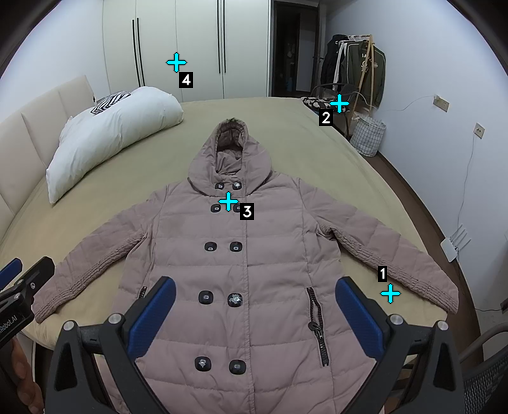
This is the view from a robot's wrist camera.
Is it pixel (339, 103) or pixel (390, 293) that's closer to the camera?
pixel (390, 293)
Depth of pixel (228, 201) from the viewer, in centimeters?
46.5
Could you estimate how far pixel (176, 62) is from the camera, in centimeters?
149.4
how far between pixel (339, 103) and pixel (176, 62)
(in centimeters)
184.1
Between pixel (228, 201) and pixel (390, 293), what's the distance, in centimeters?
42.4
